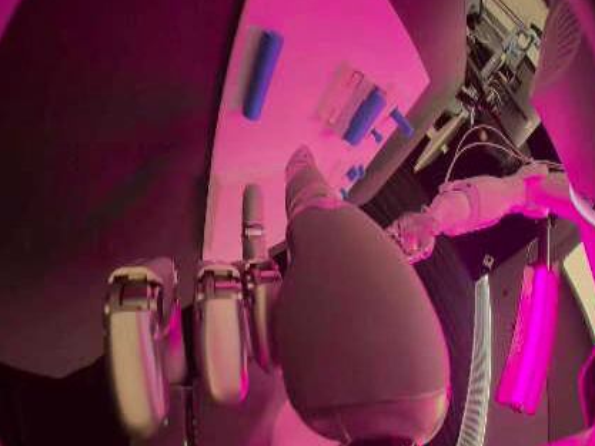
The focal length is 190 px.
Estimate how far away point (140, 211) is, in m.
0.132
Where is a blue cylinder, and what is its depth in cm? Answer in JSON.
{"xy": [373, 106], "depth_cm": 17.8}
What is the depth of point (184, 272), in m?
0.250
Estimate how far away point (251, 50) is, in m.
0.098
